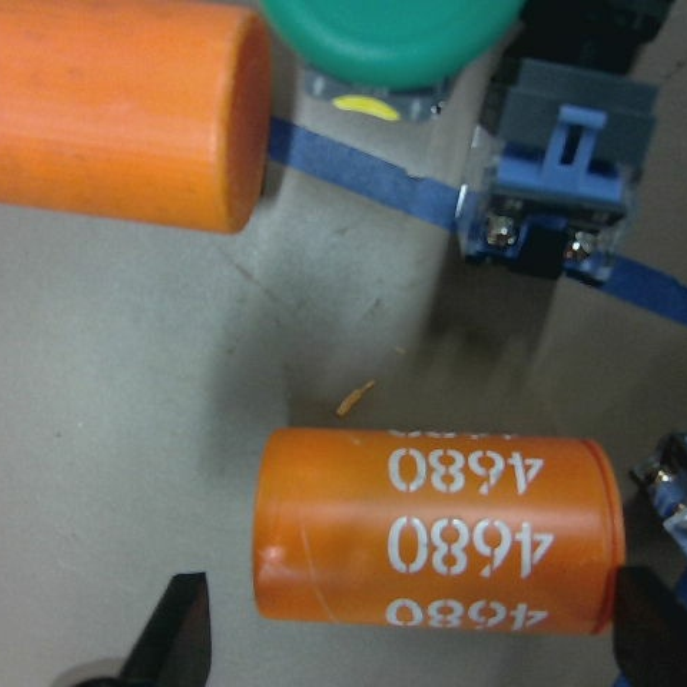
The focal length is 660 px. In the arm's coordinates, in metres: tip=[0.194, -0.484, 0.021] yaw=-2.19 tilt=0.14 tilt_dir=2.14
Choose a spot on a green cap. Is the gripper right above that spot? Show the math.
Green cap: pixel (387, 35)
Going straight down, the gripper lands at: (406, 584)
Error right in the image ~ -0.003 m
Error up in the image ~ 0.112 m
Image right, in the arm's axes = (cos(yaw), sin(yaw)) = (cos(-2.19), sin(-2.19)) = (-0.580, -0.814)
Image up, in the arm's axes = (-sin(yaw), cos(yaw)) = (0.814, -0.580)
Move = error right * image right + error up * image up = -0.003 * (-0.580, -0.814) + 0.112 * (0.814, -0.580) = (0.093, -0.063) m
Target = tip + move = (0.194, -0.484) + (0.093, -0.063) = (0.287, -0.547) m
Distance to move = sqrt(0.093**2 + (-0.063)**2) = 0.112 m
Lined up (within 0.02 m)? 0.112 >= 0.02, so no
